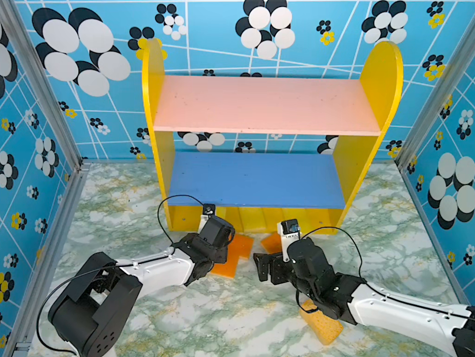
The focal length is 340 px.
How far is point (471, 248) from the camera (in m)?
0.932
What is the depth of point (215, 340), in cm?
84.1
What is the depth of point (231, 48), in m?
0.957
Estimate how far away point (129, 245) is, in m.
1.015
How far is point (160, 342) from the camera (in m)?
0.841
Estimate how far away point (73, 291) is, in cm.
49.5
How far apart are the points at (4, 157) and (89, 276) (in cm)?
56.3
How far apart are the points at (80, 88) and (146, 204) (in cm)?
41.1
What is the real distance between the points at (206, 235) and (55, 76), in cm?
69.3
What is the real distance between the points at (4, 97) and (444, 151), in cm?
125.8
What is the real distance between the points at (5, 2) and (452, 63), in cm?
118.1
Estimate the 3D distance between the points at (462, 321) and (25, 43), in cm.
111.1
